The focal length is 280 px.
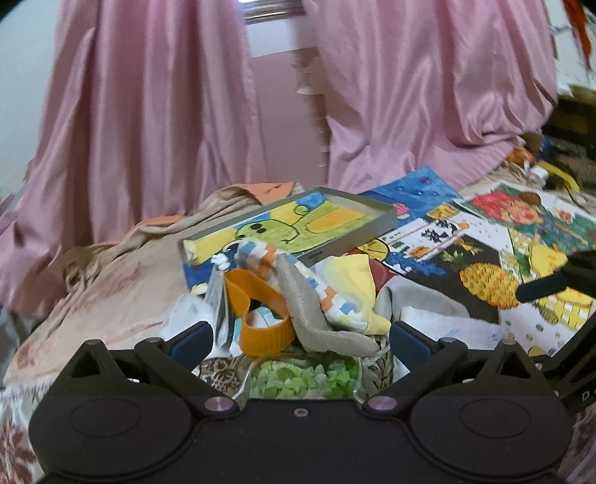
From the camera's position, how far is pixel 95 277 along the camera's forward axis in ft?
1.691

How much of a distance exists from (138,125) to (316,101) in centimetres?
49.3

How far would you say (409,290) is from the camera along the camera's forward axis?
274 mm

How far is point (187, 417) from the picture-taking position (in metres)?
0.051

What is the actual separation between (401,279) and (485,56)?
2.676 feet

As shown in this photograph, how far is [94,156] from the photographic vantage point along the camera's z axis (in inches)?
18.44

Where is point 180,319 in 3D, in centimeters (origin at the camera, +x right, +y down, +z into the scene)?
(-14.5, 7.5, 30.7)

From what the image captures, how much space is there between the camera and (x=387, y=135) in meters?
0.665

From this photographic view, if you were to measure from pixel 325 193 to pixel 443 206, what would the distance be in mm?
274

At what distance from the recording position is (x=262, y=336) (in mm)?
220

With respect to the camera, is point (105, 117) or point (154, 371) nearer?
point (154, 371)

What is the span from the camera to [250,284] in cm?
27.7

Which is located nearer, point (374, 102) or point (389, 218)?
point (389, 218)

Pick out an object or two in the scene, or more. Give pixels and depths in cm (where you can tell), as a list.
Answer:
- beige cloth (317, 317): 21.4 cm
- tan blanket (112, 283): 48.5 cm
- yellow sock (354, 294): 25.9 cm
- orange band (261, 320)
- grey tray (358, 231): 43.4 cm

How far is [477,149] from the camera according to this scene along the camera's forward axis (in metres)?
0.678

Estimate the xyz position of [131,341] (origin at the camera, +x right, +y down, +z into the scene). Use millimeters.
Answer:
(-237, 117, 324)

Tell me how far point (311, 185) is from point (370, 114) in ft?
0.932
